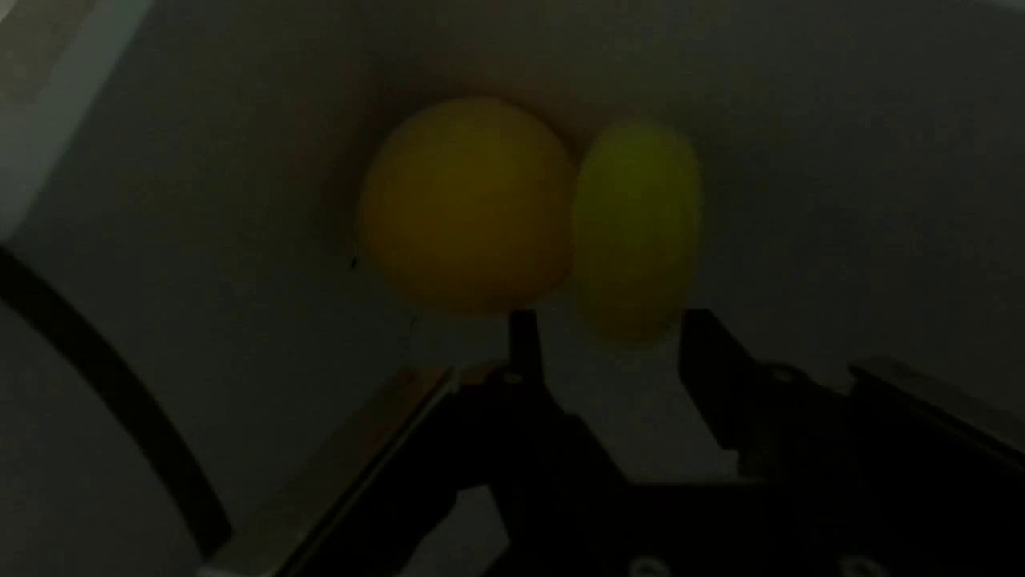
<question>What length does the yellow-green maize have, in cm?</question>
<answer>5.9 centimetres</answer>
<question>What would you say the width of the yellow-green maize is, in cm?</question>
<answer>3.2 centimetres</answer>
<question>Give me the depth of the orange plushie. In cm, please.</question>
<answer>15.6 centimetres</answer>
